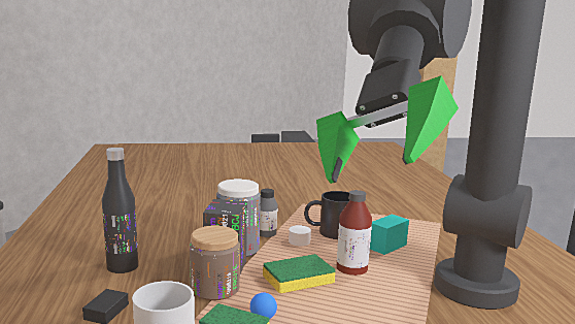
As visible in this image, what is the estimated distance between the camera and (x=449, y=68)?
2.005 metres

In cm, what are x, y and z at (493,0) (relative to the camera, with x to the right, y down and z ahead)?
(28.9, -22.7, 78.1)

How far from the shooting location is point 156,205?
1.304 metres

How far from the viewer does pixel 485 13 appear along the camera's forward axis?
2.618 feet

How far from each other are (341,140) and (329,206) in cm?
62.6

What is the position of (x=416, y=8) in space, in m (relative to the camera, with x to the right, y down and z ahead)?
(0.137, -0.163, 0.582)

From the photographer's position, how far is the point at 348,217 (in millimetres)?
956

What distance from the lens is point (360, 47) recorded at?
2.180ft

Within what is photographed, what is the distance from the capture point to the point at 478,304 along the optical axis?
88.2 centimetres

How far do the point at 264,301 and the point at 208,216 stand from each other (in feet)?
0.654

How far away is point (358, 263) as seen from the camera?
0.971m

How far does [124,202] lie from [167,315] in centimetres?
35.1

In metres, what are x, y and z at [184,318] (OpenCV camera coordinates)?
(-0.127, 0.194, 0.631)

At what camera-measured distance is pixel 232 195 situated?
3.243 feet

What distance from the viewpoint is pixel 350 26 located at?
2.118 feet

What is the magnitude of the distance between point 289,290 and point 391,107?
48.6 centimetres
